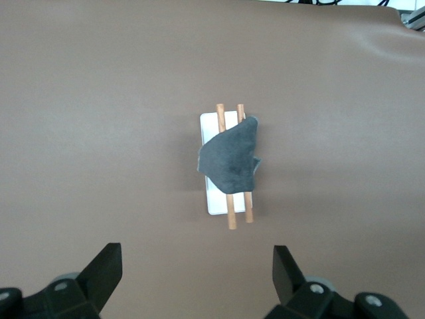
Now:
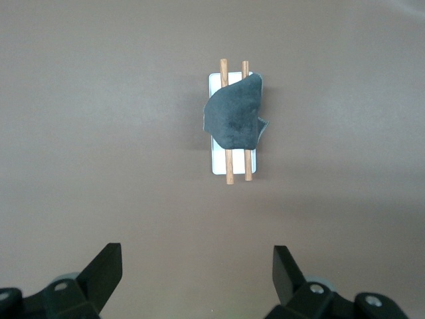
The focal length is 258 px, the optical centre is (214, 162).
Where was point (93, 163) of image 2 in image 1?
[79, 212]
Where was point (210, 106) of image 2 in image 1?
[208, 150]
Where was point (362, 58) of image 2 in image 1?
[343, 95]
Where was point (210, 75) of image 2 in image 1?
[202, 115]
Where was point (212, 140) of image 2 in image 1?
[207, 180]
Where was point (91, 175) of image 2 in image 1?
[77, 225]
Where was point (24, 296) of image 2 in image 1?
on the gripper
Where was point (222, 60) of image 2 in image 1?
[219, 105]
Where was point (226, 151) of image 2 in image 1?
[227, 195]
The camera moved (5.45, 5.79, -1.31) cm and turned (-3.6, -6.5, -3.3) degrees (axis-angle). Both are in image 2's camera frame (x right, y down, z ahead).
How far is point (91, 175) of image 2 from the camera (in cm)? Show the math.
In image 1: (77, 225)
Lens distortion: small
Corrected for the turn = (77, 225) rotated by (3.6, 6.5, 3.3) degrees = (111, 199)
Disparity in y = 199 - 175 = 24 px
Pixels from centre = 199 - 162 = 37 px
Depth = (focal length * move down - pixels from centre * move ahead) / disparity = (258 * 5.79 - 37 * (-1.31)) / 24 = (1493.82 - (-48.47)) / 24 = 1542.29 / 24 = 64.3 cm
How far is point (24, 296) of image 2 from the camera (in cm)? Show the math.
In image 1: it moves with the camera, so can't triangulate
Depth ~ 70.1 cm
